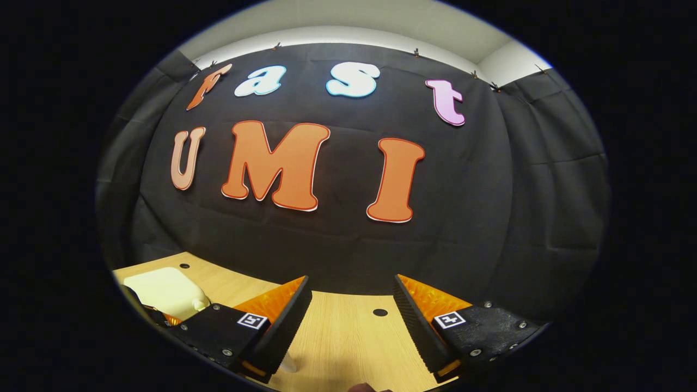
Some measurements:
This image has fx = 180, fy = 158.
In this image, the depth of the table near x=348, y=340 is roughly 0.39 metres.
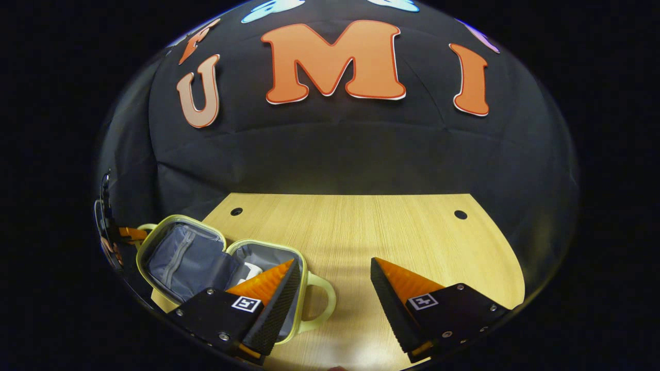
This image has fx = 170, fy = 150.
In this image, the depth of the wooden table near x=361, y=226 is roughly 0.50 metres.
